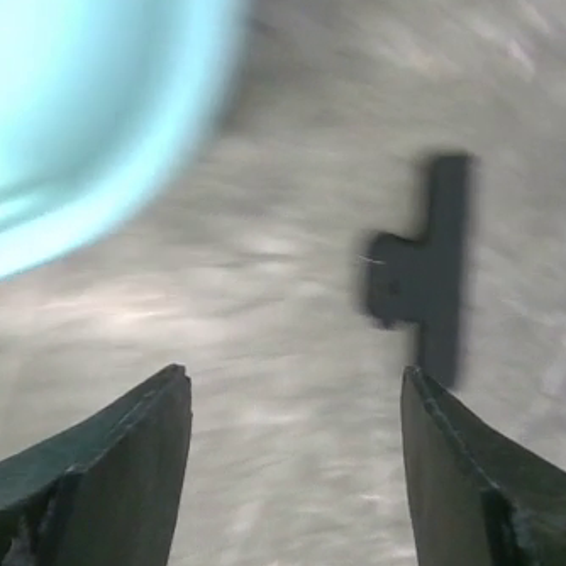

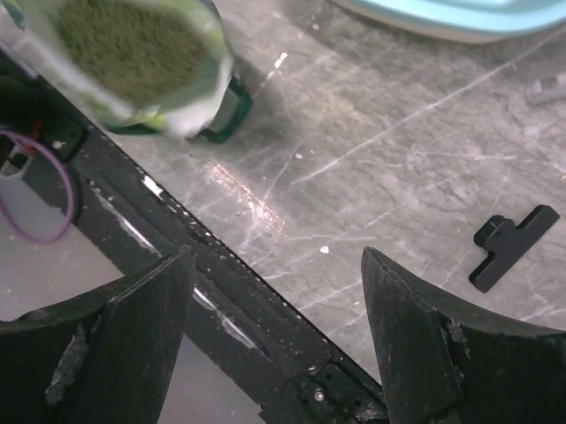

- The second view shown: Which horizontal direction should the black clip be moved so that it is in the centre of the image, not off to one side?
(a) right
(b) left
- b
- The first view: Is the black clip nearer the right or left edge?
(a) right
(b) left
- a
